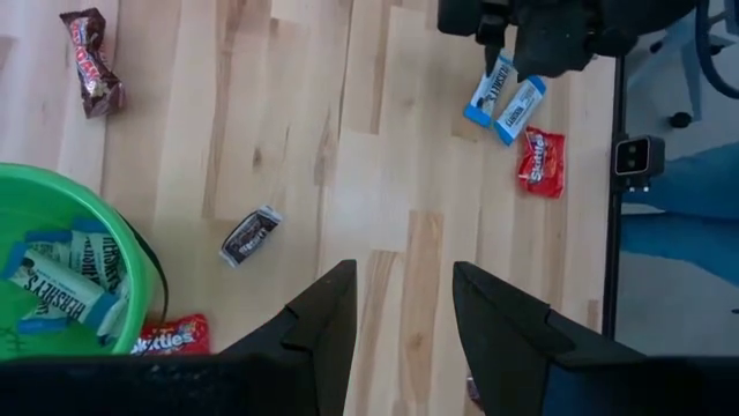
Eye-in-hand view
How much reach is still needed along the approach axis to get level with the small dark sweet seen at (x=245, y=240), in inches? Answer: 9.5 inches
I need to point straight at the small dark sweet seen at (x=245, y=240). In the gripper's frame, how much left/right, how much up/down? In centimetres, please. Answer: 13.7 centimetres left / 9.8 centimetres down
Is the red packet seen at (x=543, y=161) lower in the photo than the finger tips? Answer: no
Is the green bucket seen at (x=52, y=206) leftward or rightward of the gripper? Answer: left
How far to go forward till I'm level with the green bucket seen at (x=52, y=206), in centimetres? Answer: 18.1 centimetres
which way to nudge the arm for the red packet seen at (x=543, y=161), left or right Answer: right
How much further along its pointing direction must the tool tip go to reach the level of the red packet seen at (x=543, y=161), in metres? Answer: 0.350 metres
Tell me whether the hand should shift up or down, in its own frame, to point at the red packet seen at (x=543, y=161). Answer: down
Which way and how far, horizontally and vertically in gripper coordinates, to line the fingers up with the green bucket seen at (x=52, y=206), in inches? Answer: 10.5 inches left / 1.6 inches down
